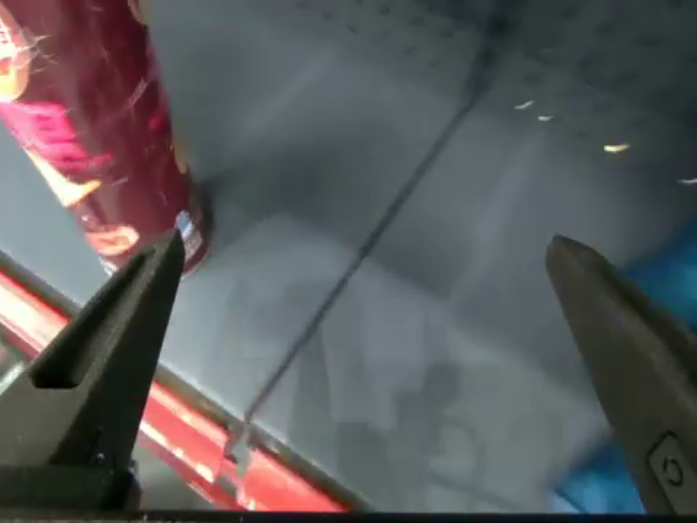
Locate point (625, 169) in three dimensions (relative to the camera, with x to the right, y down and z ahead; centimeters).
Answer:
(19.5, -6.5, 34.0)

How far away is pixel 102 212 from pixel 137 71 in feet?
0.22

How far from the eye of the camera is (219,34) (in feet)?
1.33

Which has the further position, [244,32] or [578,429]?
[244,32]

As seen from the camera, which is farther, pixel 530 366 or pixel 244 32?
pixel 244 32

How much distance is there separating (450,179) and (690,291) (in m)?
0.16

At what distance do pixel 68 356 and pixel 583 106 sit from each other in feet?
1.12

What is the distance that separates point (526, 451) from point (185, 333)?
0.20 meters

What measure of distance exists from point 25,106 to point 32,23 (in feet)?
0.10

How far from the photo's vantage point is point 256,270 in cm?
29.4

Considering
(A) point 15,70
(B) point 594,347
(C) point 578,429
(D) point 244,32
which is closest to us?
(B) point 594,347

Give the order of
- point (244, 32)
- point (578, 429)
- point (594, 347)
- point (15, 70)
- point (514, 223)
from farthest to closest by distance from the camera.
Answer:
point (244, 32), point (514, 223), point (578, 429), point (15, 70), point (594, 347)

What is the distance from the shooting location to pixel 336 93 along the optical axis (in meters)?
0.38

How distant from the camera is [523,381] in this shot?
27.3 centimetres

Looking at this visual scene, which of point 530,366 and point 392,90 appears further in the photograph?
point 392,90

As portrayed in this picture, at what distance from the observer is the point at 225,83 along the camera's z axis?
37.5cm

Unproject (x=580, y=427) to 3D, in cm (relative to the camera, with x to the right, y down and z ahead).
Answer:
(12.6, 9.1, 26.3)

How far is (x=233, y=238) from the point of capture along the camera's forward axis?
0.998ft

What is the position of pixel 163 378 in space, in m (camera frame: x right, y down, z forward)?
(-0.101, 0.064, 0.256)

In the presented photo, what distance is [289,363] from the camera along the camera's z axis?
10.44 inches

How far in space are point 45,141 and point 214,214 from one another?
5.75 inches

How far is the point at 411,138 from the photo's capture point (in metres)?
0.36

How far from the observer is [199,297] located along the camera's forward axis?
0.924 ft
